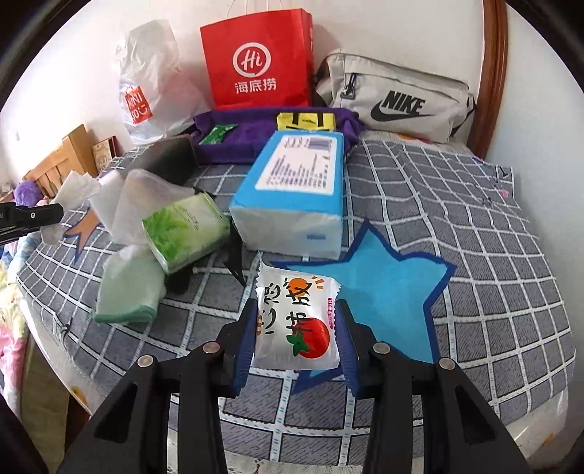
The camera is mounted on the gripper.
Input: Find the depth of the point at (472, 233). Answer in centimetres. Round it. Return JSON.
Output: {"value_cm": 21}
Input: Camera-to-point at (266, 283) range, in centimetres? Round it. Return JSON.
Output: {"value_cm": 13}
Input: Taking depth into account, what's the distance between the point at (358, 131) and the point at (320, 396), in centimetres? Round it. Return JSON.
Output: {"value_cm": 40}
Input: I'd like to know which is nearer the camera: the point at (391, 175) or the point at (358, 131). Return JSON.
Output: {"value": "point at (391, 175)"}
Input: whats closer to the camera the point at (320, 396) or the point at (257, 146)
Return JSON.
Output: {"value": "point at (320, 396)"}
Input: please estimate depth for the point at (469, 359)
Answer in centimetres. Round it. Return JSON.
Output: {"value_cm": 12}
Input: Between the point at (391, 175) and the point at (472, 233), how far is it, in centimetres? Round it. Return JSON.
Output: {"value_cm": 14}
Input: Please compute the straight-line distance between the point at (257, 146) and the point at (266, 283). Answer in centimetres. Round it. Return JSON.
Output: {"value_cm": 24}
